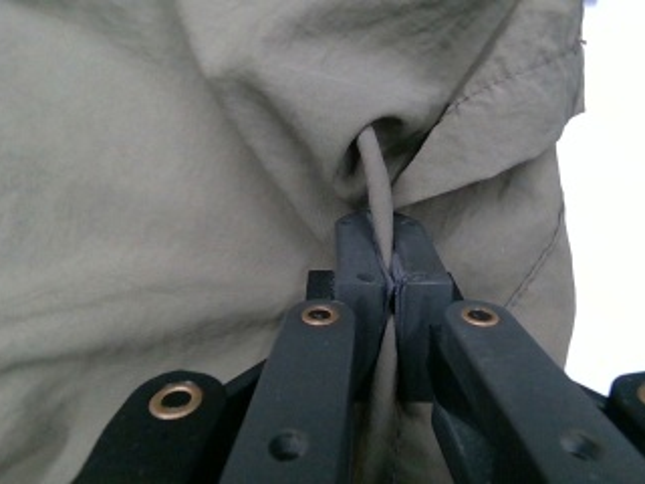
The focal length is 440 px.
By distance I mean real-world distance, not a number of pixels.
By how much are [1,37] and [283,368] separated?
0.174m

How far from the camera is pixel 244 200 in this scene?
0.134 m

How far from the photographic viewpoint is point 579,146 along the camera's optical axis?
139mm

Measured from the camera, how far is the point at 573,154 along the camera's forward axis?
0.138 meters

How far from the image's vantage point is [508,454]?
53mm

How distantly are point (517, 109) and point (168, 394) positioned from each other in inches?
3.96

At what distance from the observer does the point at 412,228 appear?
0.340 ft

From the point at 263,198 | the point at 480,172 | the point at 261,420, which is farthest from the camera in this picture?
the point at 263,198

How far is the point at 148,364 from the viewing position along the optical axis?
11.5 cm

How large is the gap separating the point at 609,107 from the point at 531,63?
0.192ft

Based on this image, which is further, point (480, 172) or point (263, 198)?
point (263, 198)

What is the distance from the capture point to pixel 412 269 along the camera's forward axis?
0.086 m

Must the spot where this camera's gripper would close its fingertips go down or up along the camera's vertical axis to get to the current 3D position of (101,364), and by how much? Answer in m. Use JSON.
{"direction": "down", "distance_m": 0.023}

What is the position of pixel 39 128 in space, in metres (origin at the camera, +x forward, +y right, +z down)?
(0.144, -0.091, -0.037)

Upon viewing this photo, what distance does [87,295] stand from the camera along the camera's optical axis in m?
0.117

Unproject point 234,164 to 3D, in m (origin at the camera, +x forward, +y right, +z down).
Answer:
(0.138, -0.027, -0.024)

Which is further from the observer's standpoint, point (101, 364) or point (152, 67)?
point (152, 67)

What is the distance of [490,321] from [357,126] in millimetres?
58

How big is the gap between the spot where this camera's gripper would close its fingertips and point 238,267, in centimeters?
4.1

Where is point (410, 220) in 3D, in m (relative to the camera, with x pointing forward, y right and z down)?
(0.111, 0.022, -0.005)

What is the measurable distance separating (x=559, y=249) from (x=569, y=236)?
1.0 centimetres

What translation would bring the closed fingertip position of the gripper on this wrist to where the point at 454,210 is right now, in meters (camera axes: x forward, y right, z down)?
(0.009, 0.022, -0.016)

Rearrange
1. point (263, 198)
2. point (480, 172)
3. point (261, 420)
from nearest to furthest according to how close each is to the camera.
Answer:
point (261, 420) < point (480, 172) < point (263, 198)

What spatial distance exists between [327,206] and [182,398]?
7.4 centimetres

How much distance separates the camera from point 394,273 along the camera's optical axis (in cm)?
8.9

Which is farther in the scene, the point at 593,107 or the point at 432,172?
the point at 593,107

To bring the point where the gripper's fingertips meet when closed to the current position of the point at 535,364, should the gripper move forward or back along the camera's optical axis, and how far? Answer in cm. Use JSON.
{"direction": "back", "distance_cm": 5.1}
